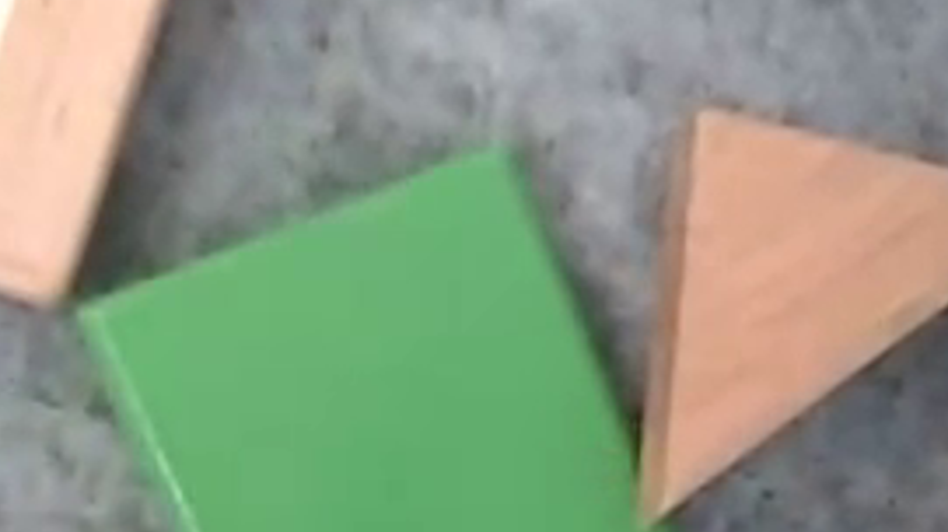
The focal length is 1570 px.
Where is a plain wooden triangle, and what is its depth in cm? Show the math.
Position in the image: (799, 260)
Opposite edges: (684, 125), (862, 367)
Apparent size = sqrt((862 - 684)**2 + (367 - 125)**2) = 300 px
Real size ~ 2.4 cm
Distance from the camera = focal length * real size / apparent size = 1570 * 2.4 / 300 = 12.6 cm
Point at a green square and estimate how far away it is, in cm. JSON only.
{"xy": [372, 439], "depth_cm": 11.9}
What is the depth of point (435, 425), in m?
0.120
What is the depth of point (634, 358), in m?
0.133
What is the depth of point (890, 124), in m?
0.137
